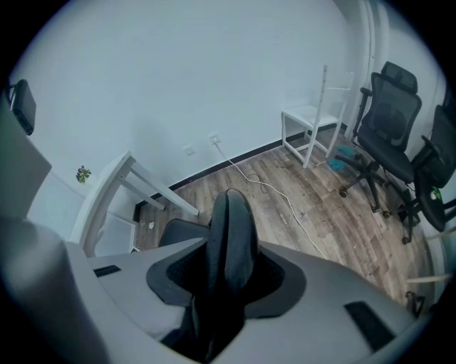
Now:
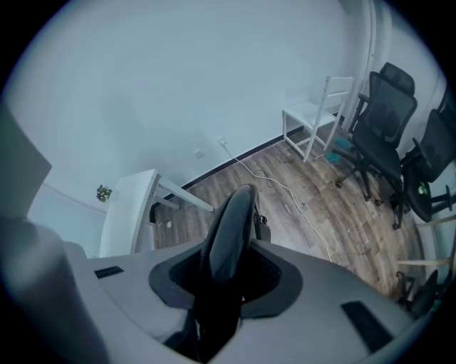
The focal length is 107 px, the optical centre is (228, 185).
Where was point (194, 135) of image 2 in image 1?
[184, 129]
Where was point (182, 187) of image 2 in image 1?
[170, 187]
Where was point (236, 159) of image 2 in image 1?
[231, 162]
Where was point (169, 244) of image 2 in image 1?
[149, 245]
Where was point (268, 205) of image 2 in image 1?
[261, 213]
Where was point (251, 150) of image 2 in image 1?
[247, 153]
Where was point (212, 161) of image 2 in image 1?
[203, 160]
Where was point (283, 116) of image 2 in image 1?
[282, 118]
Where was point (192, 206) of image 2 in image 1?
[176, 208]
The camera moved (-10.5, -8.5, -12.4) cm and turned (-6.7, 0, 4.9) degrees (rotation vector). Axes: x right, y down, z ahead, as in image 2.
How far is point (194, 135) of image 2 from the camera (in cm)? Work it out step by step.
Match in image 1: (184, 129)
Lens distortion: too large to triangulate
Estimated depth: about 84.7 cm
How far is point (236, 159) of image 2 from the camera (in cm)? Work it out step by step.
Match in image 1: (231, 162)
Lens distortion: small
With the camera's turn undone = (231, 162) rotated by (6.7, 0, -4.9) degrees = (229, 148)
Disparity in y = 148 - 159 = -11 px
Pixels from centre = 148 - 185 = -37 px
Depth = (focal length * move down - pixels from centre * move ahead) / disparity = (107 * (-8.5) - (-37) * (-12.4)) / (-11) = (-909.5 - 458.8) / (-11) = -1368.3 / (-11) = 124.4 cm
